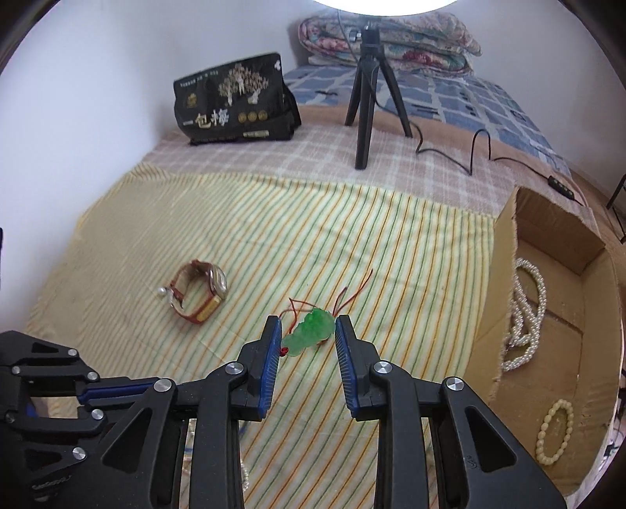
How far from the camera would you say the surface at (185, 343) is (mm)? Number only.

187

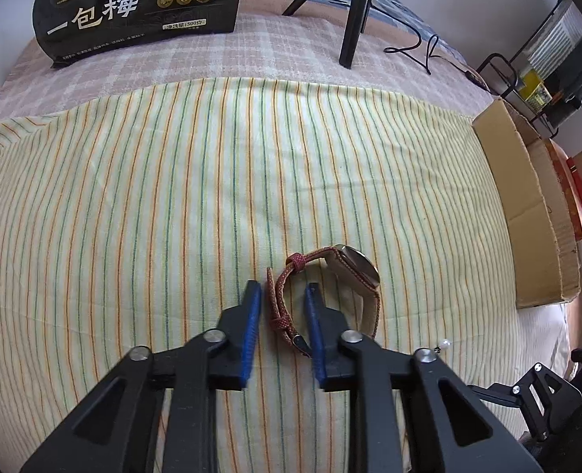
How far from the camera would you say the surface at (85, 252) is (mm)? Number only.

101

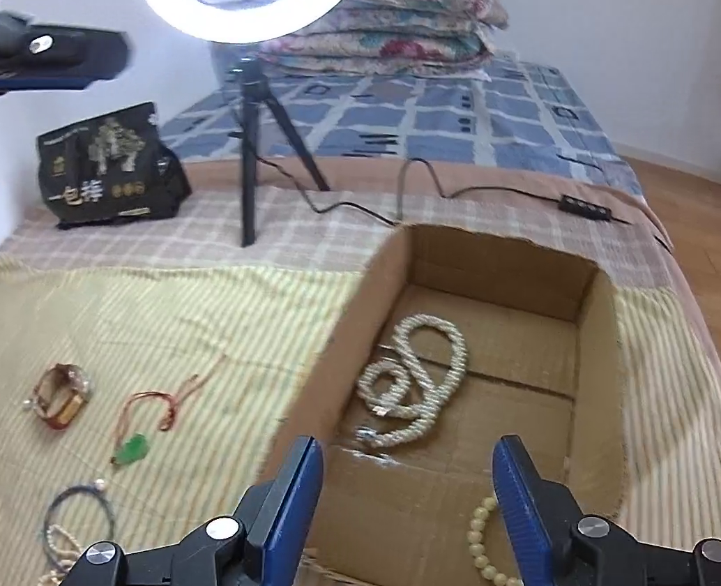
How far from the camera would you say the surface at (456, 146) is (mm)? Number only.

652

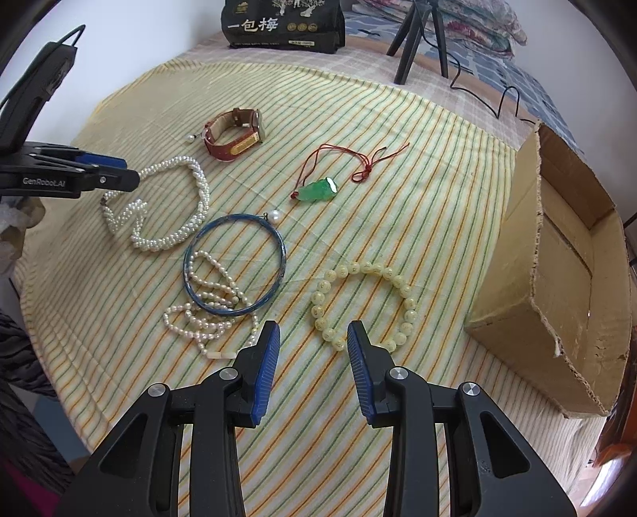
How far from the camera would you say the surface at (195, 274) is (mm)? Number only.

147

